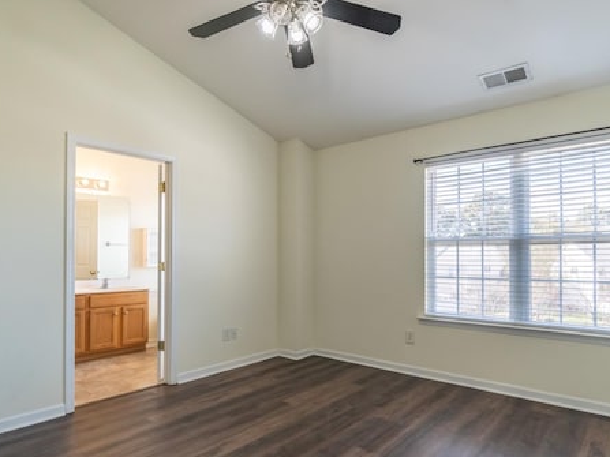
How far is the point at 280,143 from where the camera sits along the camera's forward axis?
16.0 feet

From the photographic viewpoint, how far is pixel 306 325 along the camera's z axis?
15.2 ft

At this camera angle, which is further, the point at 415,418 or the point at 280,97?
the point at 280,97

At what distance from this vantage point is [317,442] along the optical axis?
247 centimetres

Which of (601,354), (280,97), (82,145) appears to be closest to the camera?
(601,354)

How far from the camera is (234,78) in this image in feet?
12.6

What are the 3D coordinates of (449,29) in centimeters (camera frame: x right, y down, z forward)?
(103, -140, 271)

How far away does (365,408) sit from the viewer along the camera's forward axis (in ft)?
9.82

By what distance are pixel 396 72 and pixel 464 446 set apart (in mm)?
2862

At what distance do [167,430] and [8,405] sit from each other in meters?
1.11

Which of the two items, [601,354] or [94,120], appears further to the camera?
[94,120]

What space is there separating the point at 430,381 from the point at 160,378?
260 cm

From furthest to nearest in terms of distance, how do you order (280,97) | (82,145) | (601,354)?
(280,97) > (82,145) > (601,354)

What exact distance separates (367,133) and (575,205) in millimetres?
2131

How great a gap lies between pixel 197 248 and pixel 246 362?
4.53 ft

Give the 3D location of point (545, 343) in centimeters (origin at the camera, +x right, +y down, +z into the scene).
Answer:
(199, 95, 299)

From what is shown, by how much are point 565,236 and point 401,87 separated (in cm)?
186

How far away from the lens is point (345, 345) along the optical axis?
4383 mm

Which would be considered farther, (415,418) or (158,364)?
(158,364)

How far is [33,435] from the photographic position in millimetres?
2738

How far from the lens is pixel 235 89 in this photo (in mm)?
4018

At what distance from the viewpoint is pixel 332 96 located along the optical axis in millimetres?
3756

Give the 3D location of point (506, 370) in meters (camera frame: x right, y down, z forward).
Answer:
(1.77, 1.24, 3.18)
